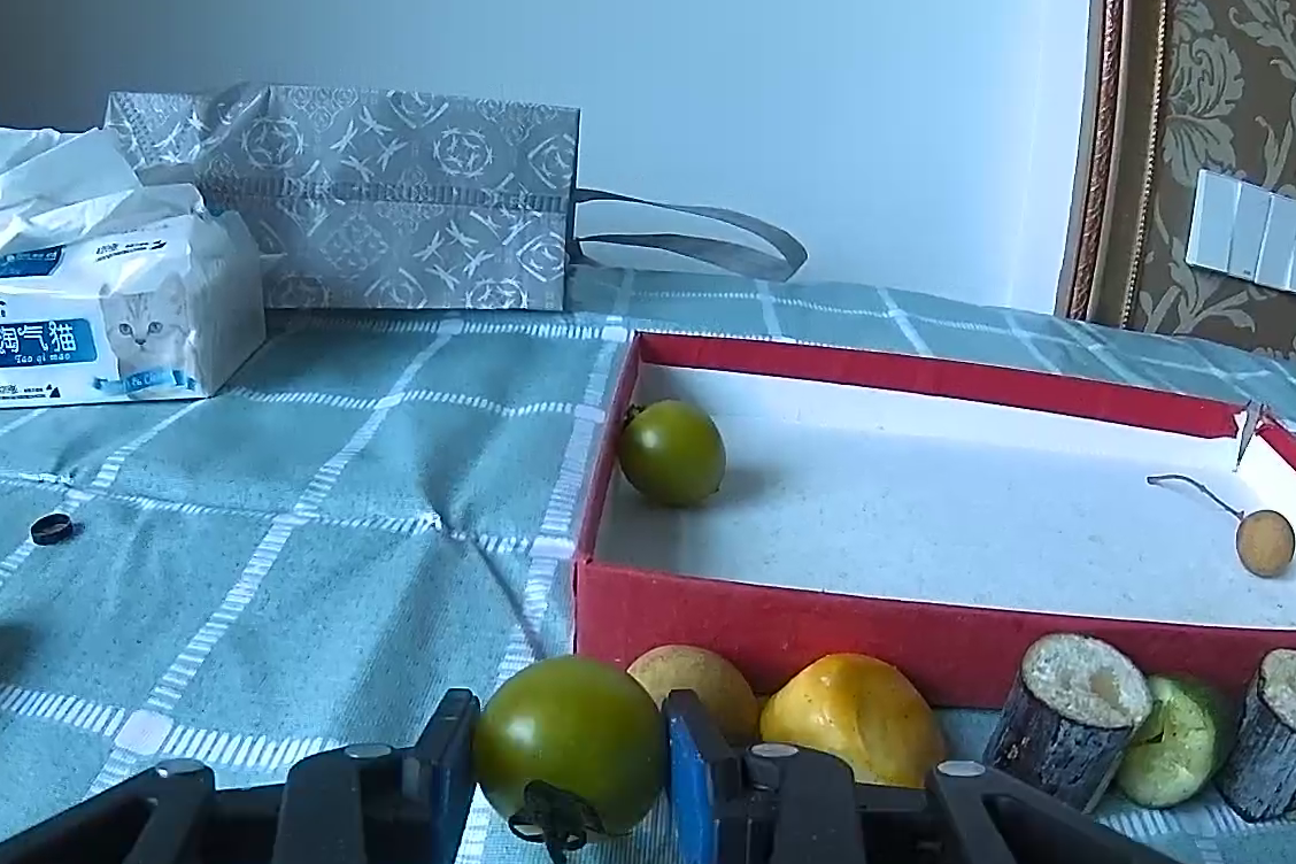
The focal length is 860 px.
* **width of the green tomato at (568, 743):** 3.1 cm
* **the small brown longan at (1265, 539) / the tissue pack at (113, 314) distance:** 48.6 cm
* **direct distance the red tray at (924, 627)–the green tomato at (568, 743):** 10.2 cm
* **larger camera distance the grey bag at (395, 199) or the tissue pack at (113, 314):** the grey bag
